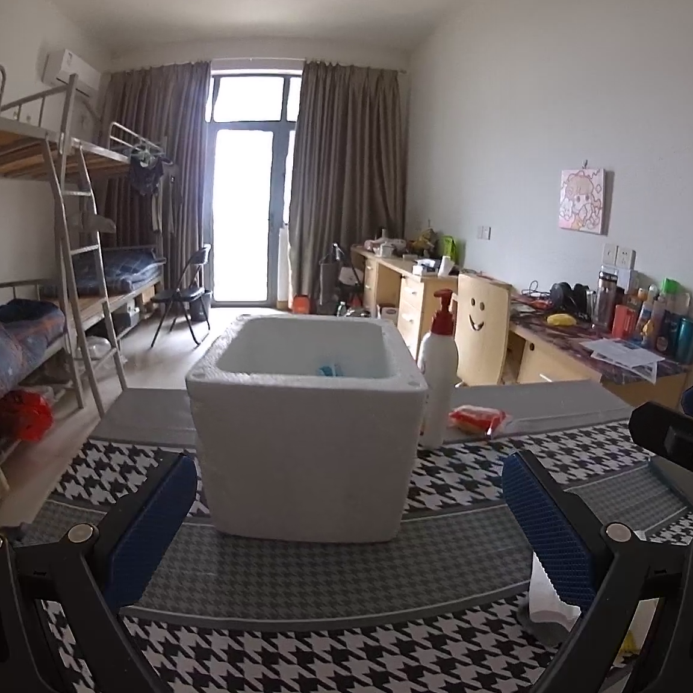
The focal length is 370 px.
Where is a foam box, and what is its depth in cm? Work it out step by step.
Location: (303, 454)
Edge pixels: (194, 423), (418, 434)
Size in pixels = √((418 − 194)² + (434 − 423)²) = 224 px
Actual size ≈ 16.4 cm
Distance = focal length × actual size ÷ size in pixels = 370 × 16.4 ÷ 224 = 27.1 cm
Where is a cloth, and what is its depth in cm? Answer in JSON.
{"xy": [350, 153], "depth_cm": 346.0}
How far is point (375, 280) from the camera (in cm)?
279.3
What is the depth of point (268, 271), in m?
3.873
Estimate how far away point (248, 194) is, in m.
3.573
